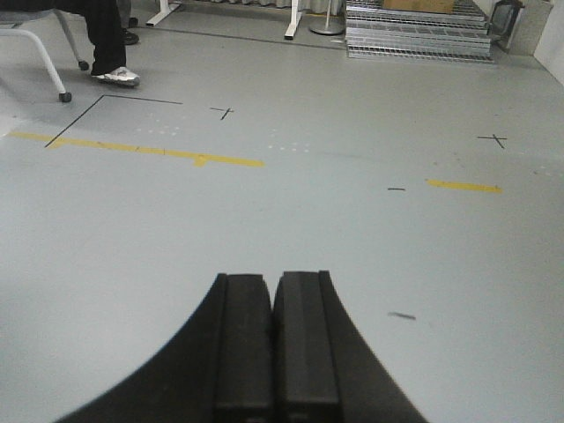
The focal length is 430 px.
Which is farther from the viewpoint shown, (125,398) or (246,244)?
(246,244)

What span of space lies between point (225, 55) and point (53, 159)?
144.6 centimetres

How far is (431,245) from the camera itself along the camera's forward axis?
1455 millimetres

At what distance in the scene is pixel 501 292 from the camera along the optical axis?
130.1cm

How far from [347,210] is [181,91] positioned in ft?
4.086

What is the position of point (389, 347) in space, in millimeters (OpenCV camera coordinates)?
(305, 403, 1128)

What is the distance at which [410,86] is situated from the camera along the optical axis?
8.399 ft

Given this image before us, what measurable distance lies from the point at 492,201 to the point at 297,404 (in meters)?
1.782

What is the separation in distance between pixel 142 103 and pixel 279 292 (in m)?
2.245

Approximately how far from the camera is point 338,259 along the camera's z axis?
1.380 meters

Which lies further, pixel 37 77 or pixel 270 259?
pixel 37 77

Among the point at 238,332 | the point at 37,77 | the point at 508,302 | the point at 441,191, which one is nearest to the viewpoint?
the point at 238,332

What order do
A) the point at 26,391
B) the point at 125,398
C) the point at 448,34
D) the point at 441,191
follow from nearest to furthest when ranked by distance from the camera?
the point at 125,398, the point at 26,391, the point at 441,191, the point at 448,34

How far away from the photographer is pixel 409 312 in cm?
122.4

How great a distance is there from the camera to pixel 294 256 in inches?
54.23

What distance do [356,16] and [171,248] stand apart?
2466 millimetres

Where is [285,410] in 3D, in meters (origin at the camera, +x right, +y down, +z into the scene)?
(0.003, 0.048, 0.096)

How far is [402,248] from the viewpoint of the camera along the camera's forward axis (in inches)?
56.55

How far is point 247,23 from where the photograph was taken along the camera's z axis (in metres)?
3.430

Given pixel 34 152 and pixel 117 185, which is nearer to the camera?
pixel 117 185

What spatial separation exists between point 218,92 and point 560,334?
6.033 ft

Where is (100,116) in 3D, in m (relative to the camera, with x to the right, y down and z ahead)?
(-0.817, -0.357, 2.076)

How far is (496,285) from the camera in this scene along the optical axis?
1.320 m
